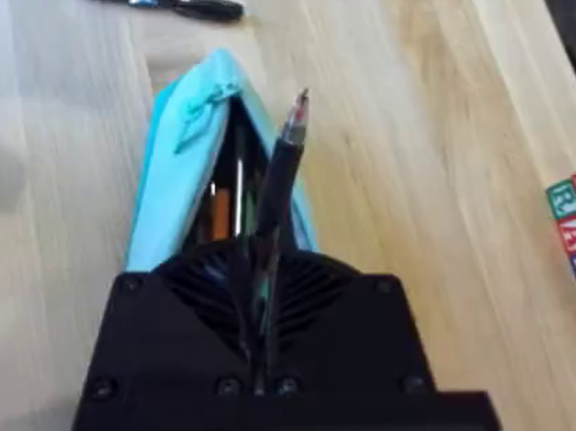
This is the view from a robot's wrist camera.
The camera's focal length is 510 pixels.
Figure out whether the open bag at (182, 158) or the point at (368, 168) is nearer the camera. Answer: The open bag at (182, 158), I think.
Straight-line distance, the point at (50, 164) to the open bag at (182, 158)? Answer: Close to 10.7 centimeters.
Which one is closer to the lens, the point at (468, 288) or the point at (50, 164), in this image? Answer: Going with the point at (50, 164).
